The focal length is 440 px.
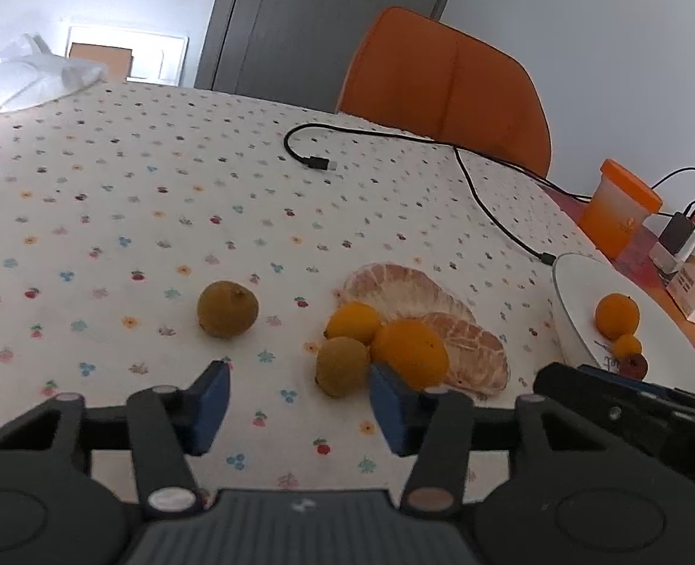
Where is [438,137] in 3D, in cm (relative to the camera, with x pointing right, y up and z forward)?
(17.6, 27.3, 79.7)

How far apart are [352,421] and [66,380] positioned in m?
0.124

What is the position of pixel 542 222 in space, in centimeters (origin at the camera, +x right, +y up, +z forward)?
(24.0, 7.1, 50.0)

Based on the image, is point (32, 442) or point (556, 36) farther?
point (556, 36)

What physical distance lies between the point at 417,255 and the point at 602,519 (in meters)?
0.274

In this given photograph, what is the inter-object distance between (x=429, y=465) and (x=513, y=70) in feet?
2.971

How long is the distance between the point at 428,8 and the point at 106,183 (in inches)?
68.42

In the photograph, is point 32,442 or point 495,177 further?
point 495,177

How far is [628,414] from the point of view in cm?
12.7

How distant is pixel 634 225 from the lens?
0.492 m

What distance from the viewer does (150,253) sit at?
0.221 m

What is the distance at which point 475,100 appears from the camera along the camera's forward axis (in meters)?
0.785

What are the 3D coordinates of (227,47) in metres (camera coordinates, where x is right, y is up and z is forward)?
(-0.428, 0.869, 1.425)

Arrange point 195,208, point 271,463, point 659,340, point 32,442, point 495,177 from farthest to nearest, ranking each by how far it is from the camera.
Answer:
1. point 495,177
2. point 659,340
3. point 195,208
4. point 271,463
5. point 32,442

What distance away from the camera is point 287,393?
7.49 inches

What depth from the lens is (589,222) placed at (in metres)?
0.527

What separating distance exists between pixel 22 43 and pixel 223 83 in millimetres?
787

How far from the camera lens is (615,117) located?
0.921 m

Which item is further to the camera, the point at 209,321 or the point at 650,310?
the point at 650,310

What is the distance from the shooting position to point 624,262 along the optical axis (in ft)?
1.775

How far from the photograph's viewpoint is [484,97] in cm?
78.5

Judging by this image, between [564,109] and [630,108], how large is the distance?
0.750 ft

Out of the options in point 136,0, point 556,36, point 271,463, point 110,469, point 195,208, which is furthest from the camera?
point 136,0
